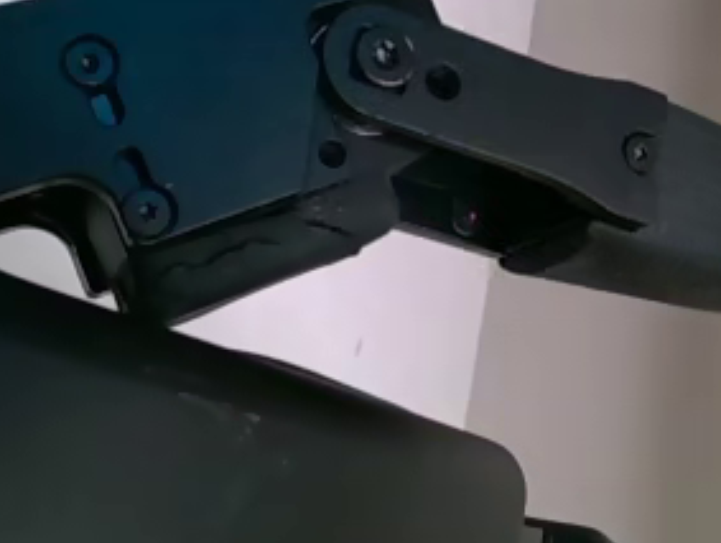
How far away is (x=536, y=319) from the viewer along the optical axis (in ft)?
2.315

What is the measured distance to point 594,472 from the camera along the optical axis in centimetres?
67.5

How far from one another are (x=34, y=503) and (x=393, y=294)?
1.456ft

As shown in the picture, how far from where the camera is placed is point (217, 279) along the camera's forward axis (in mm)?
84

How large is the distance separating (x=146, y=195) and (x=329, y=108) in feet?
0.058

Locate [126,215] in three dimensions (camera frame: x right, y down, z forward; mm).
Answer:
(-18, -4, 78)

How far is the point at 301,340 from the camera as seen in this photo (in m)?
0.426

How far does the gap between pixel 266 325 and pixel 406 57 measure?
31.7cm

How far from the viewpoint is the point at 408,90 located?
87mm

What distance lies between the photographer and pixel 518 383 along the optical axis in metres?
0.703

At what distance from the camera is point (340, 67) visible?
0.277ft

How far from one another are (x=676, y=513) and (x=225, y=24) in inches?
24.95

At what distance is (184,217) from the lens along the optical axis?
0.080 metres

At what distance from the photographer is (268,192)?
0.271 feet

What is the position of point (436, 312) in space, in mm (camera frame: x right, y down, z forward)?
(43, 22, 556)

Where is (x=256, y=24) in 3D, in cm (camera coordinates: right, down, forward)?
(-0.9, -2.1, 8.4)

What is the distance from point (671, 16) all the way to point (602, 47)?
0.055 m
